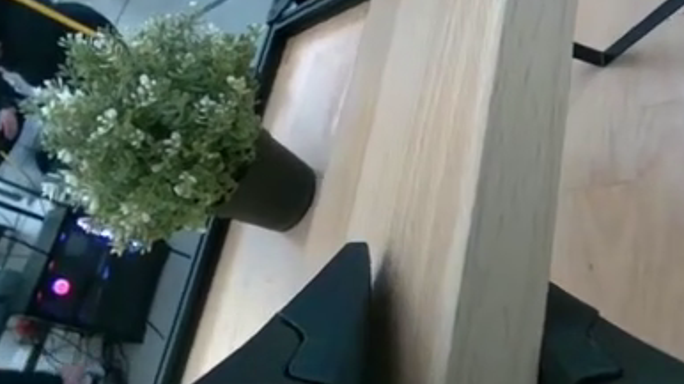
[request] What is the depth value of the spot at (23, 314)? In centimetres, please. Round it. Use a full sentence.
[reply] The camera sees the spot at (23, 314) at a depth of 241 centimetres.
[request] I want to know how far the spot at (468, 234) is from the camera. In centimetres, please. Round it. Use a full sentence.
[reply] Relative to the camera, the spot at (468, 234) sits at a depth of 7 centimetres.
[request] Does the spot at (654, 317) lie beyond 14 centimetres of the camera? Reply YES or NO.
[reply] YES
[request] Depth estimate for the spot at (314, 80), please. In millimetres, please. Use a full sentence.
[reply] The spot at (314, 80) has a depth from the camera of 498 millimetres.
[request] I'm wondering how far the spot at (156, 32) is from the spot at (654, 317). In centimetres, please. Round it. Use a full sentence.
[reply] The actual distance between the spot at (654, 317) and the spot at (156, 32) is close to 33 centimetres.
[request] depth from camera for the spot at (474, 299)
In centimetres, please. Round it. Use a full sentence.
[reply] From the viewpoint of this photo, the spot at (474, 299) is 7 centimetres away.
